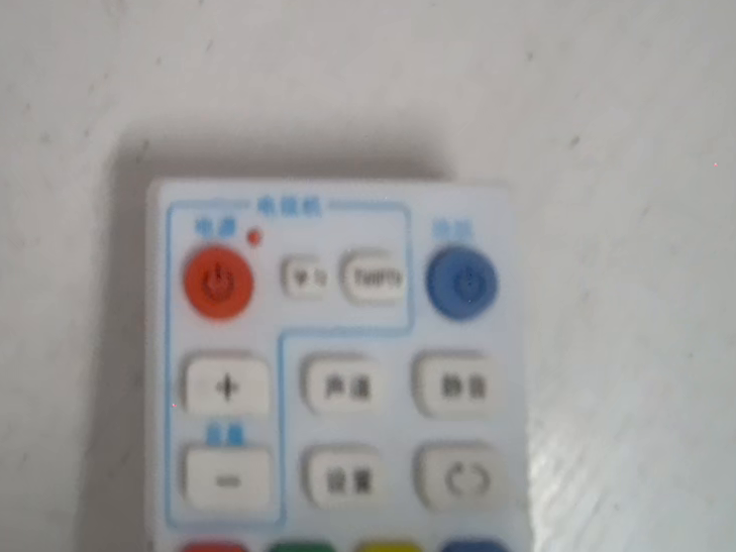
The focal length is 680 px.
Query: From the camera's viewpoint, is the surface at x=596, y=171 closer in than the remote control at x=342, y=439? Reply YES or NO.
Result: NO.
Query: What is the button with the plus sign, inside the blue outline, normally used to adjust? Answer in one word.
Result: Volume
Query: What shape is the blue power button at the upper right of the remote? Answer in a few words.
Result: Round, like a circle.
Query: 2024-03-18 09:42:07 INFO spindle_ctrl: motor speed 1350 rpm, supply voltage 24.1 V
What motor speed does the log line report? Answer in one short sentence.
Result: The log line reports a motor speed of 1350 rpm.
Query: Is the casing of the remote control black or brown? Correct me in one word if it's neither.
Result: White
